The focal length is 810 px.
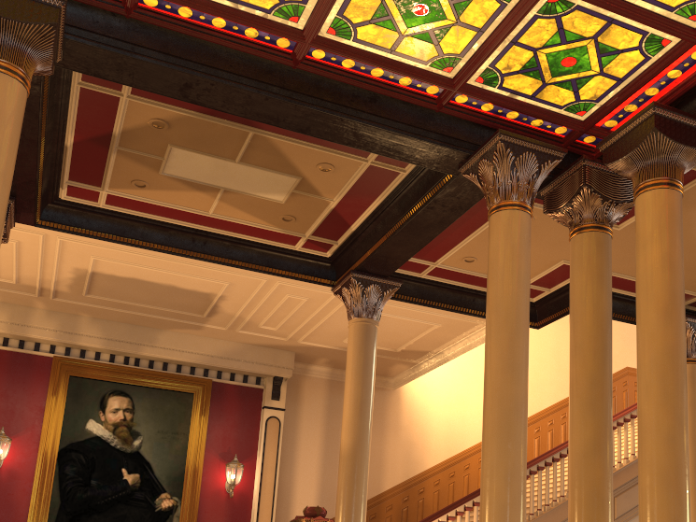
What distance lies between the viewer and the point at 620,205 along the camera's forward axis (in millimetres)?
7171

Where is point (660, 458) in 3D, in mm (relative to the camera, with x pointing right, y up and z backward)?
(2225, -1379, -5538)

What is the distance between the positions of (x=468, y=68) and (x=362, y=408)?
4.09 m

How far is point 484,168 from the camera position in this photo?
7058mm

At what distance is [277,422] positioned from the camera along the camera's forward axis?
45.1 feet

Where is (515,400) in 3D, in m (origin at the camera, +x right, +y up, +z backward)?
(1.31, -1.06, -6.17)

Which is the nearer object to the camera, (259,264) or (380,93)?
(380,93)

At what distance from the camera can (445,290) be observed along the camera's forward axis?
10598 mm

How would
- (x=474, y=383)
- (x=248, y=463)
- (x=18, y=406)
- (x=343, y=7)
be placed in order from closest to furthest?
(x=343, y=7), (x=18, y=406), (x=248, y=463), (x=474, y=383)

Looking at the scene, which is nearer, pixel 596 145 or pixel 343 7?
pixel 343 7

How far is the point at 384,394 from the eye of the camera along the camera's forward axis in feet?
49.4

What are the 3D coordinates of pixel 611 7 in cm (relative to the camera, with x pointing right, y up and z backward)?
(176, 168, -589)

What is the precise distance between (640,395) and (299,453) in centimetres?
903

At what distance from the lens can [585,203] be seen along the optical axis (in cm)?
715

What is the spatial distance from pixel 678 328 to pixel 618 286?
177 inches

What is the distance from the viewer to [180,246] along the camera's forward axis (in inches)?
375

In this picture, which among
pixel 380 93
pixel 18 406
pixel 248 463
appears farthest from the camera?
pixel 248 463

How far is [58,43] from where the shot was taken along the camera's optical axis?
20.0ft

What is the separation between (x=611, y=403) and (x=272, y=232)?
452 cm

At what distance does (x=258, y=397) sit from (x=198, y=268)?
375cm

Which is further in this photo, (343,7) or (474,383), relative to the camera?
(474,383)

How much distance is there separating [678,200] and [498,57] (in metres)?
1.76

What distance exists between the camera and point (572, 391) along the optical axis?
6633 mm
